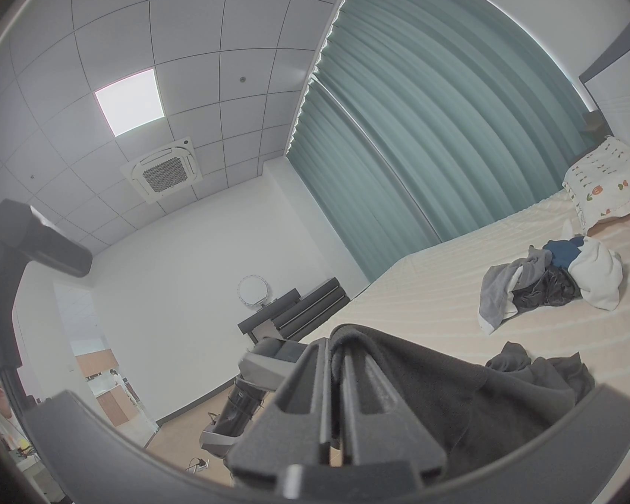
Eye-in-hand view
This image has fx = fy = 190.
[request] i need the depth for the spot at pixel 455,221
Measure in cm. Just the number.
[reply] 154.8
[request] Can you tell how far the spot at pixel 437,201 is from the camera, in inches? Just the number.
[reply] 63.3
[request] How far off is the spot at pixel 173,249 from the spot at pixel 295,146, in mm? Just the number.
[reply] 2676
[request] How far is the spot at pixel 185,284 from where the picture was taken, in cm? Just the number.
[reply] 274.7
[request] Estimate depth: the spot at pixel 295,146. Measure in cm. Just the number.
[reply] 300.7
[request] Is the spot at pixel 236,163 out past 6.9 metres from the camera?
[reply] no
